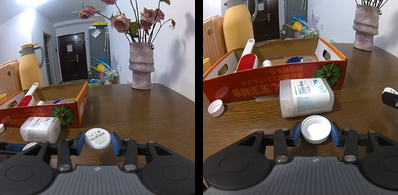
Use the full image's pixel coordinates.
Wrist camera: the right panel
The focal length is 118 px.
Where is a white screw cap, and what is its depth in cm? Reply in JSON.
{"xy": [315, 129], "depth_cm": 15.0}
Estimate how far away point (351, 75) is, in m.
0.313
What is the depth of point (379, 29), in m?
0.614
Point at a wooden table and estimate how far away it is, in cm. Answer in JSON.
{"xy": [372, 88], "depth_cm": 26.6}
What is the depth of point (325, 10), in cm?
141.0
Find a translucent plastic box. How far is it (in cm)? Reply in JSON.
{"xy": [307, 97], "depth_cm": 17.1}
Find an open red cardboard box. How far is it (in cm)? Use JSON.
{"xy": [273, 85], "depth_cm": 21.2}
